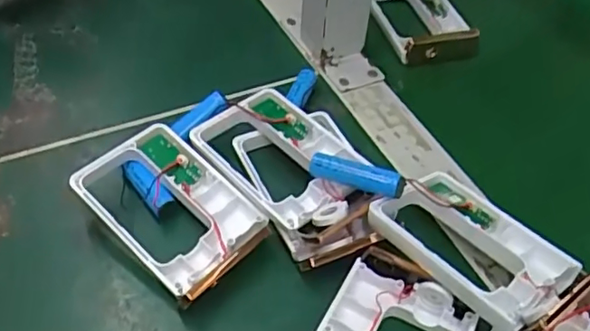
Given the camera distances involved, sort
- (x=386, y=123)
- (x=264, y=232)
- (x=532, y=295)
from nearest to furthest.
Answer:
(x=532, y=295), (x=264, y=232), (x=386, y=123)

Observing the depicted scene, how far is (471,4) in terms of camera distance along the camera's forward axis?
705mm

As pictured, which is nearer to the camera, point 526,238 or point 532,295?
point 532,295

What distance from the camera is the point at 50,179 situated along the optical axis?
36.0 centimetres

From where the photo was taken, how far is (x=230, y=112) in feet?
1.213

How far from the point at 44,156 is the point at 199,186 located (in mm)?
109

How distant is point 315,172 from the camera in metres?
0.331

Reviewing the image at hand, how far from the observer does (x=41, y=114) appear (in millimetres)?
402

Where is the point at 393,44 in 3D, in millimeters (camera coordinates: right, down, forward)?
(76, -94, 456)

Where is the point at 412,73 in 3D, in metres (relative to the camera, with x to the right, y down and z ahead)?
(0.095, -0.074, 0.476)

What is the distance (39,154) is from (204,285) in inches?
6.30

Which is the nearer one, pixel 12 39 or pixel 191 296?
pixel 191 296

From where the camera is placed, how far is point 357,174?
0.317 meters

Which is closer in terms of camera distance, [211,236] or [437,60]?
[211,236]

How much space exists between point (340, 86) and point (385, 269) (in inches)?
6.66

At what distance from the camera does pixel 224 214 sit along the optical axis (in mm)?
339

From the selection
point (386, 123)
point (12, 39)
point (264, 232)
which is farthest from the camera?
point (12, 39)

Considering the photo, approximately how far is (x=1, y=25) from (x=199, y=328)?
1.060 feet

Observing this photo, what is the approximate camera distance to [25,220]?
0.339 m

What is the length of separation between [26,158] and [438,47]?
1.001 feet

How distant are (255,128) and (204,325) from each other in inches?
5.11

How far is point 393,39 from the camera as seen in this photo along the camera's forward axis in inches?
17.88

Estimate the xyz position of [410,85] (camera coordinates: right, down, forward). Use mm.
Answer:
(95, -66, 482)
